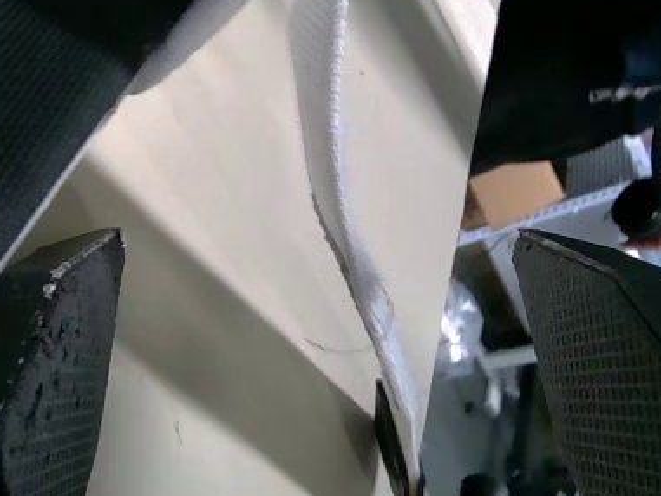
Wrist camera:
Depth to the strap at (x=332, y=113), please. roughly 3.2 in
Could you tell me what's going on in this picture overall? A white woven strap runs along a pale cream surface, seen up close between two dark, textured gripper fingers. Shadows fall across the surface, and a cluttered area with a brown cardboard box is blurred in the background on the right.
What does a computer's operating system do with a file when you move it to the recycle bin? Keeps it so it can be restored
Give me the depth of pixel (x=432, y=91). roughly 10.1 in
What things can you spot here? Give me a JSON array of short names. ["white woven strap", "pale cream surface", "dark textured gripper fingers", "dark elongated piece by the strap", "brown cardboard box"]
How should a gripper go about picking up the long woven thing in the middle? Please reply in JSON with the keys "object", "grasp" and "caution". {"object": "white woven strap", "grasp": "pinch it across its narrow width with a finger on each side", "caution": "it is soft and flexible, so it may bend or twist; close gently and lift slowly"}
